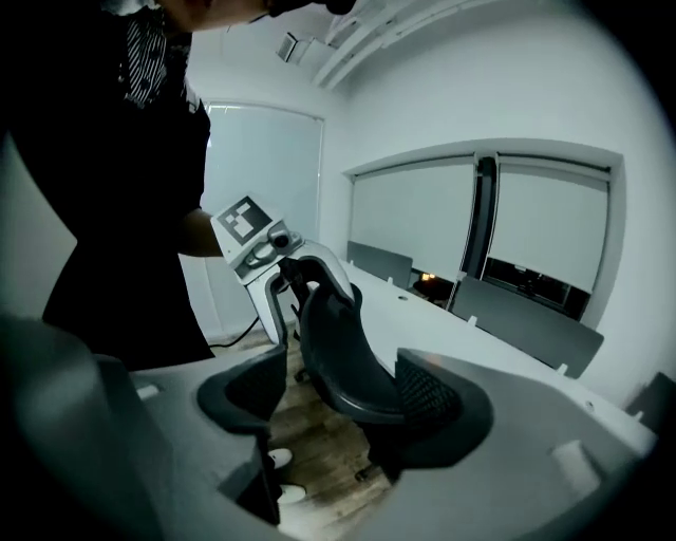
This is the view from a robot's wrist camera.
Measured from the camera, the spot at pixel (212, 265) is 4.1 feet away.
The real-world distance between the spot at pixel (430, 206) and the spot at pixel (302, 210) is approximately 4.1 feet.
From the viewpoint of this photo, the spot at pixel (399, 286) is 3.9 feet away.
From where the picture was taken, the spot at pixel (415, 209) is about 3.9 feet away.
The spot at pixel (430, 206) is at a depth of 3.5 feet.
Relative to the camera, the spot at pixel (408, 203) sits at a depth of 4.0 feet.
